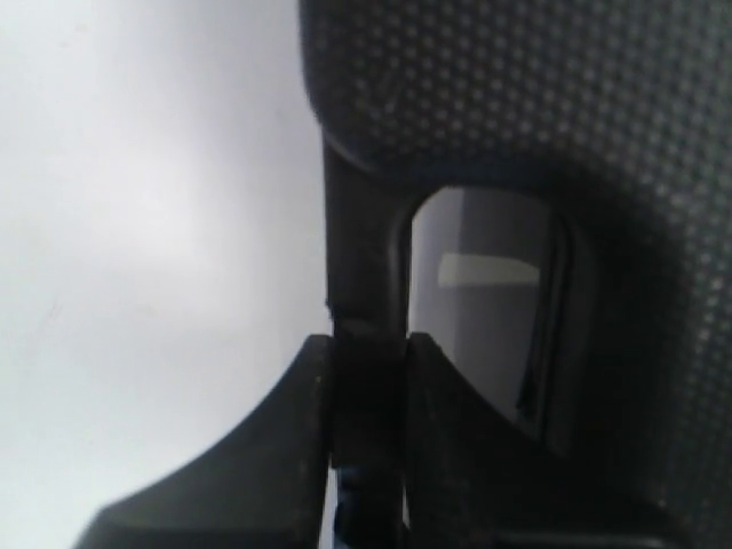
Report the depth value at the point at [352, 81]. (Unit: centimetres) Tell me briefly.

The point at [352, 81] sits 8.1 cm from the camera.

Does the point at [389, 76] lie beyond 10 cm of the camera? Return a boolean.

False

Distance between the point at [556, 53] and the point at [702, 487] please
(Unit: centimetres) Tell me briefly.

The real-world distance between the point at [556, 53] and the point at [702, 487] is approximately 7.5 cm.

